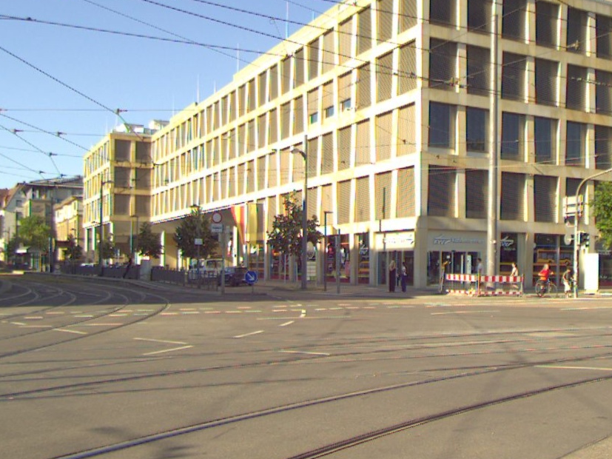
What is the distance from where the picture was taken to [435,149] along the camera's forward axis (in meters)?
43.9

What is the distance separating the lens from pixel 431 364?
10016 mm

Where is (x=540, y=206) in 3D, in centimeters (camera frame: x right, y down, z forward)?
(1566, -144, 4776)

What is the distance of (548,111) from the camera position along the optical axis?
48.2 m

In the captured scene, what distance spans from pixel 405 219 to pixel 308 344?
1298 inches

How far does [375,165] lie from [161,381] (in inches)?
1623

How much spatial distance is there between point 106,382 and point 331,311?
11.4m

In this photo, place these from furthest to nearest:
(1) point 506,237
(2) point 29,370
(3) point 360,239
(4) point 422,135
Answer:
(3) point 360,239, (1) point 506,237, (4) point 422,135, (2) point 29,370

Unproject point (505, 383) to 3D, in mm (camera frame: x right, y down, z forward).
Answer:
(2387, 1760, 8492)

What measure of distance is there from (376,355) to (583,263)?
3452cm

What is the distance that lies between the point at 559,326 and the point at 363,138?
34.9 m

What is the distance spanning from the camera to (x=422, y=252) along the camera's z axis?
43433 millimetres

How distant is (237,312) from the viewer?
18880mm

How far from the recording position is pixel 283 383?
8.33m

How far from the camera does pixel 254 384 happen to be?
8.25 metres

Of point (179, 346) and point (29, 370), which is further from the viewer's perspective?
point (179, 346)

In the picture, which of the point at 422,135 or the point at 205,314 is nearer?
the point at 205,314

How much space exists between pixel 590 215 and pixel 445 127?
12958mm

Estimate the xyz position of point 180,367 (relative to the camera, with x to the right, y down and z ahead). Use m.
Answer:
(-1.63, 1.74, 9.63)

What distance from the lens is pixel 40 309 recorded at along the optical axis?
19241 millimetres

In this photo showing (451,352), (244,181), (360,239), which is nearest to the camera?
(451,352)

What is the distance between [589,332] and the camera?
14.8 m
